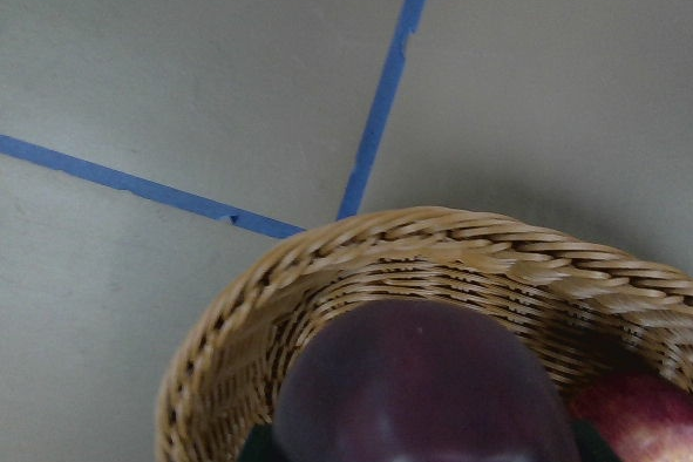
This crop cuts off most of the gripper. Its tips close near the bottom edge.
In the comparison of the apple and the basket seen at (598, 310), the gripper's nearest is the apple.
